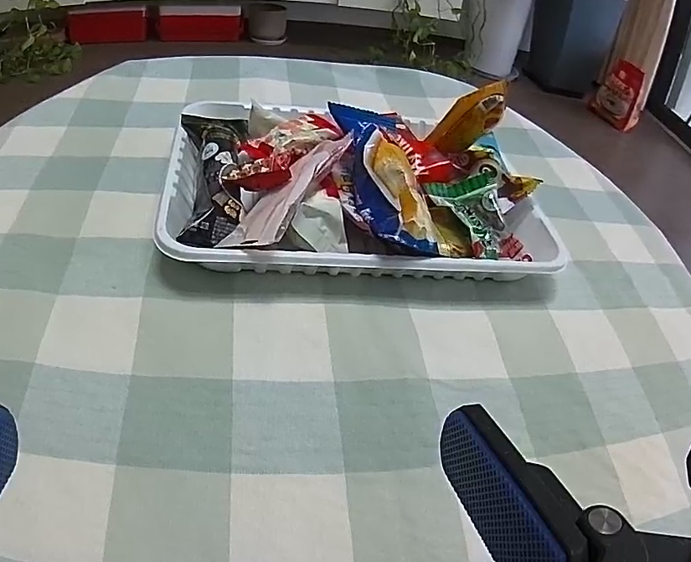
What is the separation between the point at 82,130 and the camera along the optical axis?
44.5 centimetres

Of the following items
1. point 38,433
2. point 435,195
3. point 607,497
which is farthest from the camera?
point 435,195

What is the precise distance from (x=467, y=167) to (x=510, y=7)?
2021 millimetres

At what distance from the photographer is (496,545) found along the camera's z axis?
0.284 ft

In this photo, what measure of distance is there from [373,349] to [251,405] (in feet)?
0.274

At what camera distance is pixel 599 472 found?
10.43 inches

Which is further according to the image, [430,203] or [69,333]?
[430,203]

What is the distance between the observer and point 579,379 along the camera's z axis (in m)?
0.317

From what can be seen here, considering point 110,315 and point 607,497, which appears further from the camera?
point 110,315

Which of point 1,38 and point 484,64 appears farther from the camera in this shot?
point 484,64

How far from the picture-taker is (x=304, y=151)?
403 mm

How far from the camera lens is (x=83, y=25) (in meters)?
1.880

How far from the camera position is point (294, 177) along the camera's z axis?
342 mm

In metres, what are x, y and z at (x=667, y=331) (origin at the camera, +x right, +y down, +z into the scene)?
(0.275, 0.043, 0.371)

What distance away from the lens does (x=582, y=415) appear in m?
0.296

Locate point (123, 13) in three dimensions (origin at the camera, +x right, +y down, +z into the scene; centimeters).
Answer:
(-92.6, -119.0, 190.0)

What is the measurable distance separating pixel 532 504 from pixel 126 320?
0.269m

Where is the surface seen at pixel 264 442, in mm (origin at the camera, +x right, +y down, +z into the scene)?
(-39, 82, 249)

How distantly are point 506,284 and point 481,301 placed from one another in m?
0.036

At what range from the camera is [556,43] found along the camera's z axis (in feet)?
6.922

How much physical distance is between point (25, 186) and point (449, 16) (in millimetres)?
2123

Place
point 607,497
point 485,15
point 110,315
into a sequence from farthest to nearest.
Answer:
point 485,15
point 110,315
point 607,497
